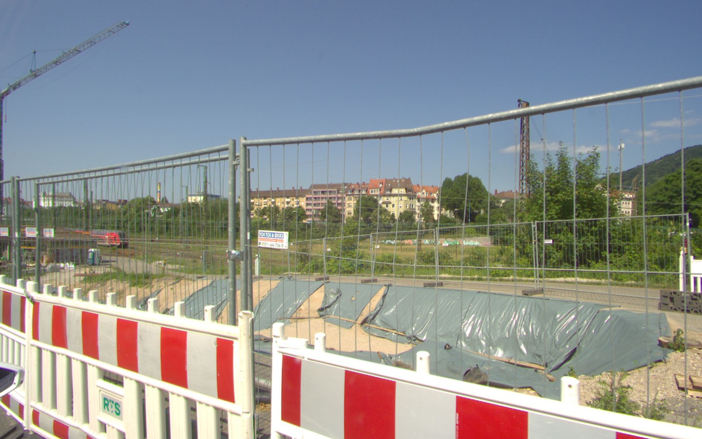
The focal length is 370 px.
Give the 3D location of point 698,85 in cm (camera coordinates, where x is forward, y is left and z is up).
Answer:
(111, -104, 38)

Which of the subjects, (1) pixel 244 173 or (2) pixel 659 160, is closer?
(2) pixel 659 160

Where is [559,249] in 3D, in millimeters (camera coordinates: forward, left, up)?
(15173, -8525, -1162)

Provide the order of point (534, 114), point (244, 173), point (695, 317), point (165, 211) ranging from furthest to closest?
point (695, 317) > point (165, 211) > point (244, 173) > point (534, 114)

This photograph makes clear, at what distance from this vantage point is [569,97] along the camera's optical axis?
49.1 inches

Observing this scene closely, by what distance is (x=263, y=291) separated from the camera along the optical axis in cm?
1912

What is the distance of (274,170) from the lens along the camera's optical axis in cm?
215

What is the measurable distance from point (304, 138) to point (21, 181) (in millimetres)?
3765

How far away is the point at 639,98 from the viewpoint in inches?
50.0

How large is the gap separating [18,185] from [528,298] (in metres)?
10.3

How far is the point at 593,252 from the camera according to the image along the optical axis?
14.5 meters

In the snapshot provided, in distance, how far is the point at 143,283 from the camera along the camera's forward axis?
26.6m

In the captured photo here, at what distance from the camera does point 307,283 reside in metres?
17.2

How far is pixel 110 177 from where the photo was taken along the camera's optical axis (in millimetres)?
3176

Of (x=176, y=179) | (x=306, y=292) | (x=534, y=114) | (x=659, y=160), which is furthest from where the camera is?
(x=306, y=292)

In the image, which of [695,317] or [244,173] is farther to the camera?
[695,317]

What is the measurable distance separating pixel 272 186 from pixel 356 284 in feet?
42.6

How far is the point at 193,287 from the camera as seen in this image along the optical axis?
78.4 ft

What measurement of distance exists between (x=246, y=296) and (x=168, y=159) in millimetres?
18108

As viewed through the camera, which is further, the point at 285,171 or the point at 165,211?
the point at 165,211

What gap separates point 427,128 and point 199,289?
79.8 ft

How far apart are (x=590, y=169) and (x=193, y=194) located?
16200 mm

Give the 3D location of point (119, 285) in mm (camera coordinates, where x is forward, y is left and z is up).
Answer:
(27421, 16991, -4664)
